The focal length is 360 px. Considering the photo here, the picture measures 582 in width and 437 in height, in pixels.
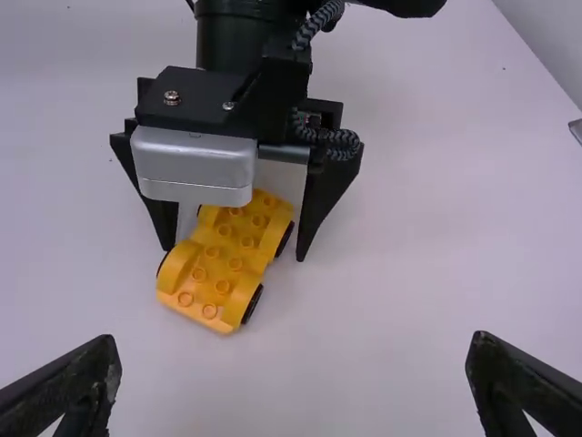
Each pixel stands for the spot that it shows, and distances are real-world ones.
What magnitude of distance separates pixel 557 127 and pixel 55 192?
440mm

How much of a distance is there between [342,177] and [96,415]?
0.144 m

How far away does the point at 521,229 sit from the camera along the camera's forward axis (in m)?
0.289

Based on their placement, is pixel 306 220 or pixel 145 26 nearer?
pixel 306 220

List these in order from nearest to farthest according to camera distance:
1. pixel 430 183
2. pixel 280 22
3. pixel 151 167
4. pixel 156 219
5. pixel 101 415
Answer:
pixel 101 415 < pixel 151 167 < pixel 280 22 < pixel 156 219 < pixel 430 183

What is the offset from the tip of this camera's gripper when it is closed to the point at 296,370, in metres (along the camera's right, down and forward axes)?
(0.002, 0.057, 0.127)

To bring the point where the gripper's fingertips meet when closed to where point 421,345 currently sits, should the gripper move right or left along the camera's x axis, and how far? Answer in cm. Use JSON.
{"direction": "right", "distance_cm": 8.6}

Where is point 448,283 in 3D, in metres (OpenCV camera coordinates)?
(0.114, 0.044, 0.260)

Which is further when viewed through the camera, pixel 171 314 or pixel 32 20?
pixel 32 20

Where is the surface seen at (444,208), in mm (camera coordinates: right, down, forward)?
(122, -12, 286)

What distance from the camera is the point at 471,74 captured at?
1.168ft

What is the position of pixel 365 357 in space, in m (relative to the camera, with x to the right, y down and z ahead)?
(0.047, 0.087, 0.231)

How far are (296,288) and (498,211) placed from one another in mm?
183

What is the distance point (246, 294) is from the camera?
204 mm

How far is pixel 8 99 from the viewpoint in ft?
0.878

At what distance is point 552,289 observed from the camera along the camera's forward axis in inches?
10.65

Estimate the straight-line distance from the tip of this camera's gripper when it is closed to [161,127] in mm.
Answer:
96

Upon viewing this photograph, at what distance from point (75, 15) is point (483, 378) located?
394mm

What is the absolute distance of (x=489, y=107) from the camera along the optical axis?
1.116 ft

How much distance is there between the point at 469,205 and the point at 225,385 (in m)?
0.230

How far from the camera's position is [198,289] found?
0.212 metres

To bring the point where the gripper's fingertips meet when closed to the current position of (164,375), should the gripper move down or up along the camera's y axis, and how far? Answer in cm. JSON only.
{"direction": "down", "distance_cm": 5.6}

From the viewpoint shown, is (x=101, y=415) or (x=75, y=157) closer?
(x=101, y=415)

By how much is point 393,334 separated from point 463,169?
0.158 metres

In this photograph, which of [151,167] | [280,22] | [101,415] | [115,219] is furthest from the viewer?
[115,219]

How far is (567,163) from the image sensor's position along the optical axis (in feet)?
1.071

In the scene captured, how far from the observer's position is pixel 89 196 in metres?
0.247
